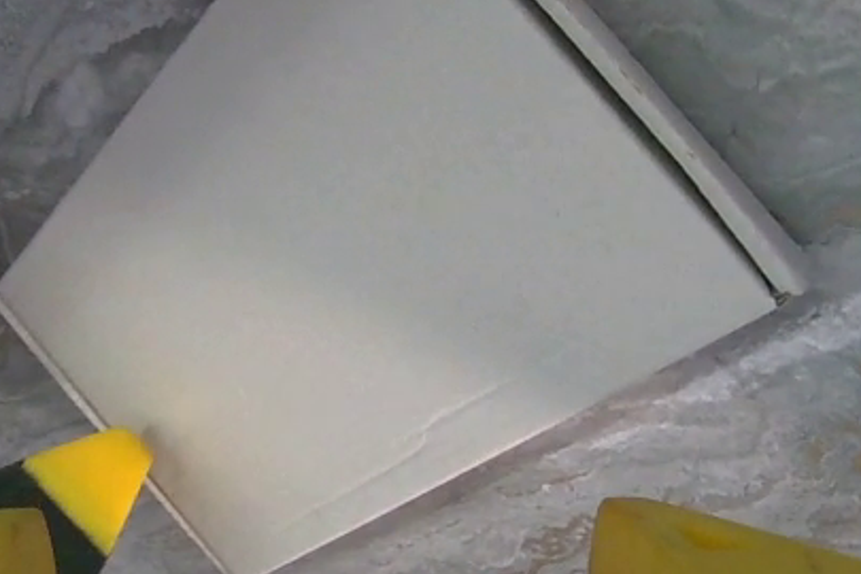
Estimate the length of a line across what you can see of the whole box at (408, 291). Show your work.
True size ~ 12.8 cm
Edges: (187, 38), (533, 435)
Size in the image = sqrt((533 - 187)**2 + (435 - 38)**2) = 527 px
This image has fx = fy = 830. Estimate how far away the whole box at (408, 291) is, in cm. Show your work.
Distance from the camera = focal length * true size / size in the image = 830 * 12.8 / 527 = 20.2 cm
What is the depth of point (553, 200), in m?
0.176
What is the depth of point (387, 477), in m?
0.226
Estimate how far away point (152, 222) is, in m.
0.230
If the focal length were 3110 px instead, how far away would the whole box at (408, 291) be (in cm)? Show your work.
Distance from the camera = focal length * true size / size in the image = 3110 * 12.8 / 527 = 75.5 cm
